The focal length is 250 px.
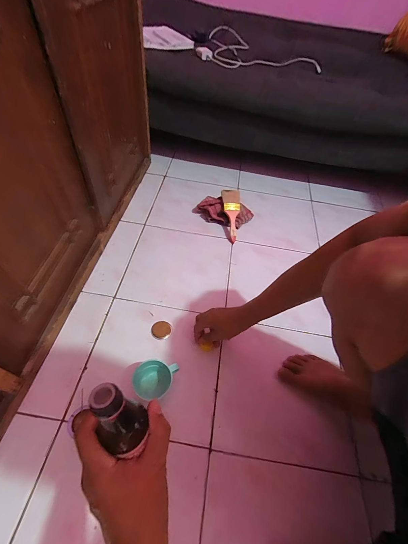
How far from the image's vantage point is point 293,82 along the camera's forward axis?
1.016 m

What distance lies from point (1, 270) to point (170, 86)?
83.5 centimetres

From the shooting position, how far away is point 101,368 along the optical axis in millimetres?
541

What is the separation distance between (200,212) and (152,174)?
12.44 inches

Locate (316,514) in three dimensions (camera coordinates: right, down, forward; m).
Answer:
(0.201, 0.436, 0.417)

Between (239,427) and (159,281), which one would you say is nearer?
(239,427)

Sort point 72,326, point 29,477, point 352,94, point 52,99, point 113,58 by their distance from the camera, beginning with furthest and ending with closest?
point 352,94, point 113,58, point 72,326, point 52,99, point 29,477

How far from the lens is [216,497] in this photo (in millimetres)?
419

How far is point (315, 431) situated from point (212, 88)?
3.644 ft

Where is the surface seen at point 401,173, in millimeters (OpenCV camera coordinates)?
(776, -380, 1022)

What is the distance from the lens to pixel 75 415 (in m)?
0.425

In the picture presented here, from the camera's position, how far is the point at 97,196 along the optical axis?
69.7cm

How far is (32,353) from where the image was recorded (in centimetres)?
50.2

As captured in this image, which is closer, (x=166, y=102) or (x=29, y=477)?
(x=29, y=477)

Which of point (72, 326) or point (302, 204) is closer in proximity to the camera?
point (72, 326)

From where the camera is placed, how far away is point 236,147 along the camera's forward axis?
1011mm

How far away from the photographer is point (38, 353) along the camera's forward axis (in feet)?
1.679

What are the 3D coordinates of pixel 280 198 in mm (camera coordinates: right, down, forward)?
(304, -291, 1023)

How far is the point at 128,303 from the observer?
0.647 meters

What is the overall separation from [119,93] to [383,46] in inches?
53.48

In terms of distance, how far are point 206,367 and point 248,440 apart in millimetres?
170

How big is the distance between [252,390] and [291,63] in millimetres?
1254

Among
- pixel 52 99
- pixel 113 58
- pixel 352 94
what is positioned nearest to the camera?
pixel 52 99
